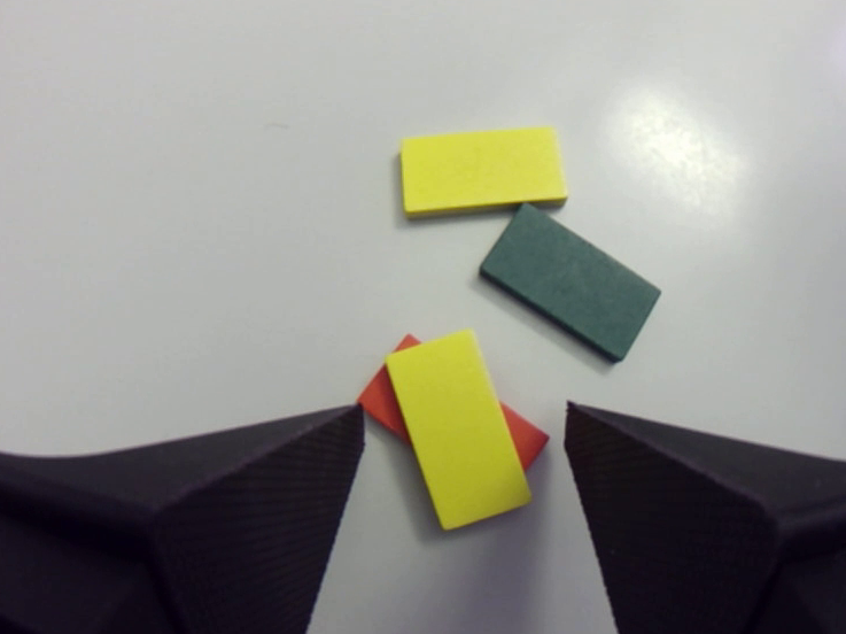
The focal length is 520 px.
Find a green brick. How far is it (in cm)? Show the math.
Location: (571, 281)
Edge pixels: (500, 236), (641, 329)
Apparent size = sqrt((641 - 500)**2 + (329 - 236)**2) = 169 px
True size ~ 4.2 cm
Distance from the camera = focal length * true size / apparent size = 520 * 4.2 / 169 = 12.9 cm
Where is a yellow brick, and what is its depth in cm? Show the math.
Location: (459, 446)
Edge pixels: (427, 342), (488, 517)
Apparent size = sqrt((488 - 427)**2 + (517 - 342)**2) = 185 px
True size ~ 4.2 cm
Distance from the camera = focal length * true size / apparent size = 520 * 4.2 / 185 = 11.8 cm
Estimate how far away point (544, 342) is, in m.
0.126
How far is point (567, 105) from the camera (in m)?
0.142
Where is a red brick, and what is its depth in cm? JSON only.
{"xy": [381, 401], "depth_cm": 11.9}
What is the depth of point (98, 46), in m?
0.154
